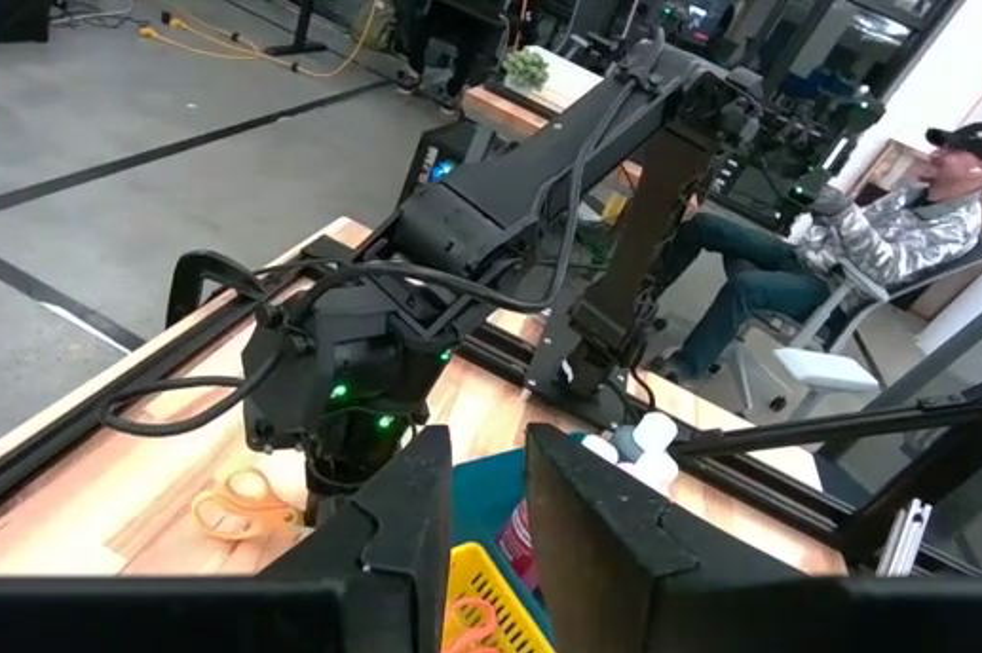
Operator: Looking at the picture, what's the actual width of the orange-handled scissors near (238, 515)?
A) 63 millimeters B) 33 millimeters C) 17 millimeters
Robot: A
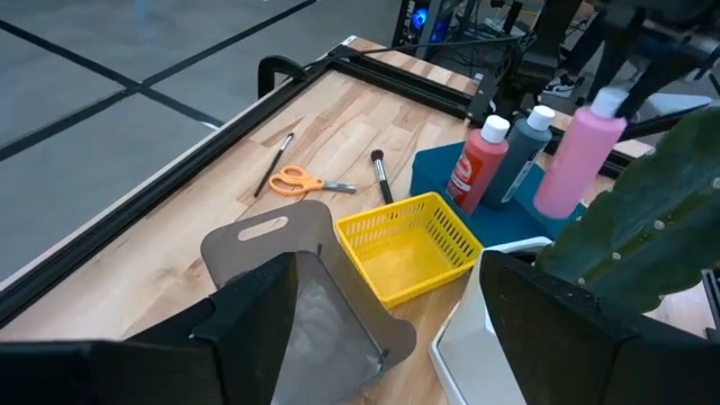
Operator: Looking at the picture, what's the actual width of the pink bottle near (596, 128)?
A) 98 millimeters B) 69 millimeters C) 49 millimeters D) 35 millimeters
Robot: C
